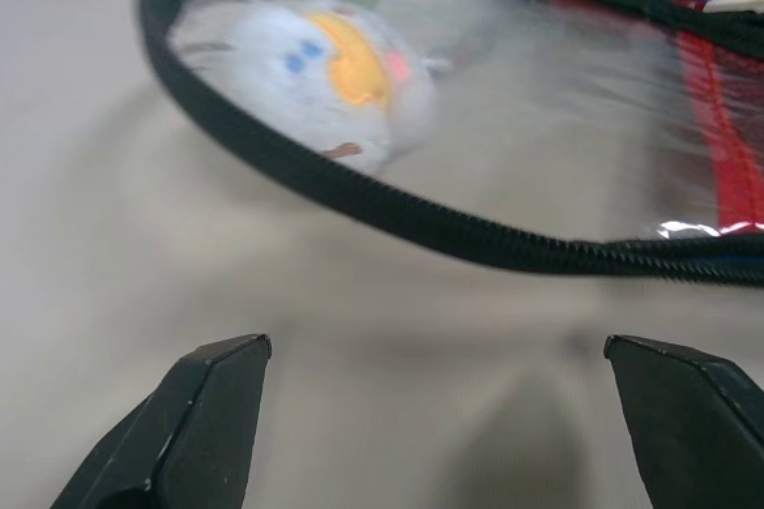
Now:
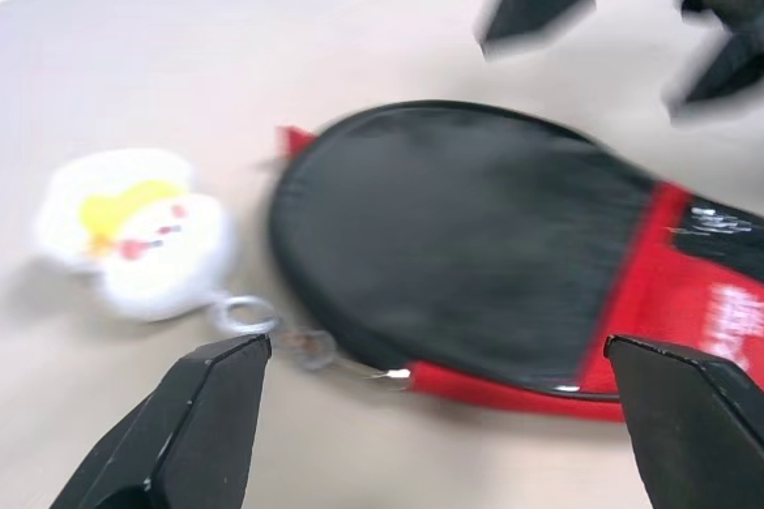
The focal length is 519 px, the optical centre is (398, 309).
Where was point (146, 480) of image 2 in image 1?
on the gripper
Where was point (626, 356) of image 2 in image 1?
on the gripper
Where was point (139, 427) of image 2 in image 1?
on the gripper
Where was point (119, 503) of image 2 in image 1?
on the gripper
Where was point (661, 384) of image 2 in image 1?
on the gripper
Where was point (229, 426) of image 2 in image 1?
on the gripper
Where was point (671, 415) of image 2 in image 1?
on the gripper
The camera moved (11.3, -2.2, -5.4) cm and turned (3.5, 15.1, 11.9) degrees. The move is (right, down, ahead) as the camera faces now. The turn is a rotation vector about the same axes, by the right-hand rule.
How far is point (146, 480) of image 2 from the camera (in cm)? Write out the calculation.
Same point in image 1: it moves with the camera, so can't triangulate
Estimated depth ≈ 5.8 cm
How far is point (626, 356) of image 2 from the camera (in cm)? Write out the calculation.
Same point in image 1: it moves with the camera, so can't triangulate
Estimated depth ≈ 9.9 cm
